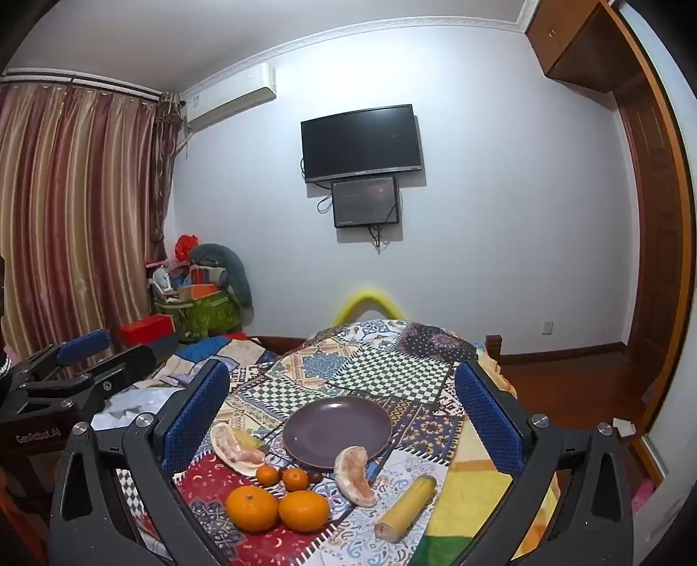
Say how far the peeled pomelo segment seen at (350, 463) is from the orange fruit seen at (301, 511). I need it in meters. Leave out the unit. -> 0.114
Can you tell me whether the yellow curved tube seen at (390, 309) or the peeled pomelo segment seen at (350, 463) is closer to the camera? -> peeled pomelo segment
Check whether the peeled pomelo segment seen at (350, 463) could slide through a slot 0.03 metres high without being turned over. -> No
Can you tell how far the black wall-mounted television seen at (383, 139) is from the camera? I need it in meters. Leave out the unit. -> 1.415
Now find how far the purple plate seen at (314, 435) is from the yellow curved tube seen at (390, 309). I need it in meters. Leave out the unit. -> 1.312
